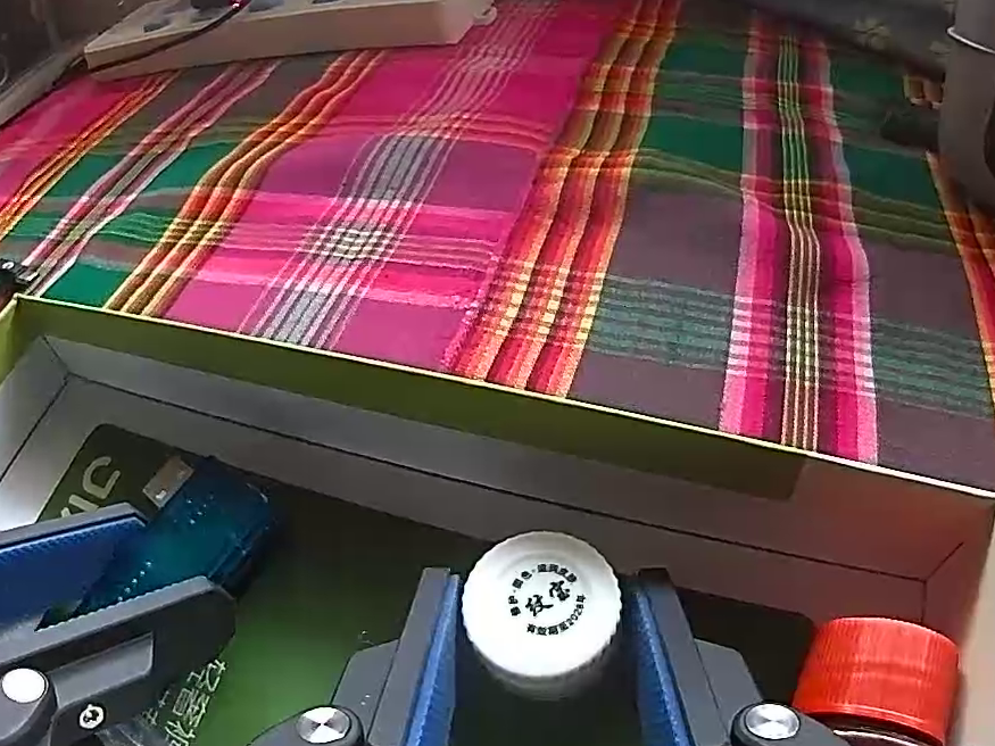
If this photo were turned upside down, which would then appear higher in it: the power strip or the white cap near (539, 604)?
the white cap
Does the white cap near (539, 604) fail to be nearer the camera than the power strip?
no
